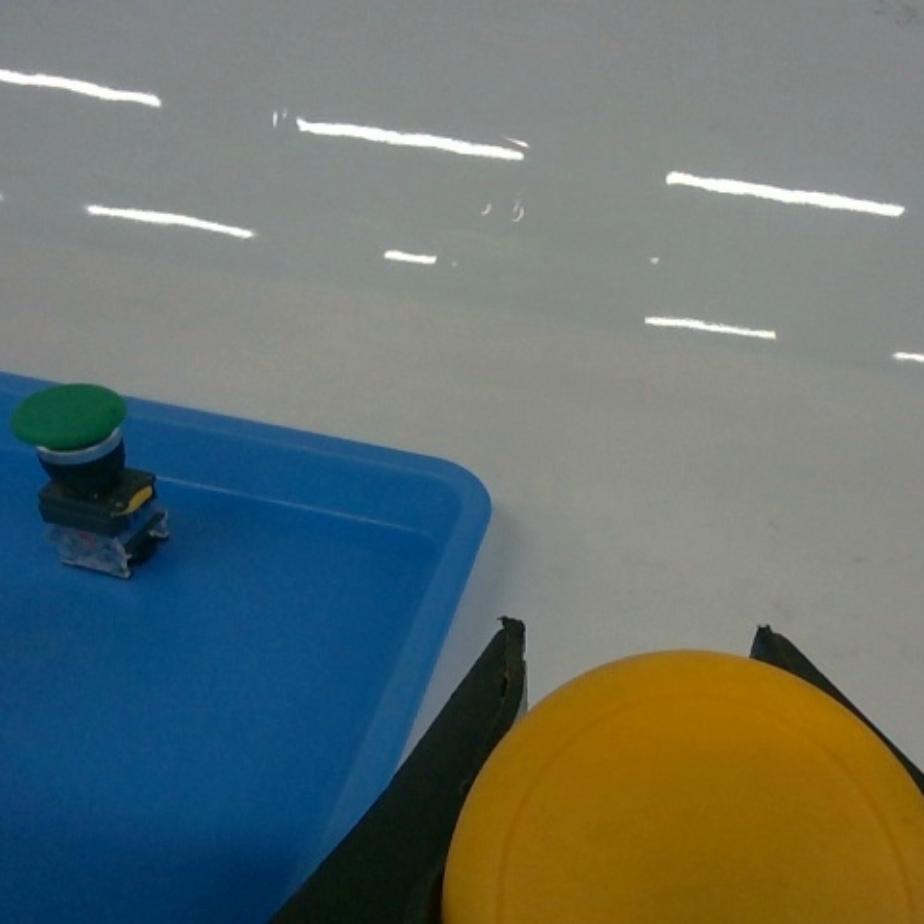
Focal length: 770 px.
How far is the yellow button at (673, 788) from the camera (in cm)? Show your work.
Physical span ≈ 3.9 cm
Endpoints: (472, 788), (915, 788)
Span in pixels = 915 - 472 = 443 px
Distance = focal length × physical span / span in pixels = 770 × 3.9 / 443 = 6.8 cm
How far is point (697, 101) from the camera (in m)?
0.53
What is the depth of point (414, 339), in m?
0.52
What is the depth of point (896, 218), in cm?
55.1
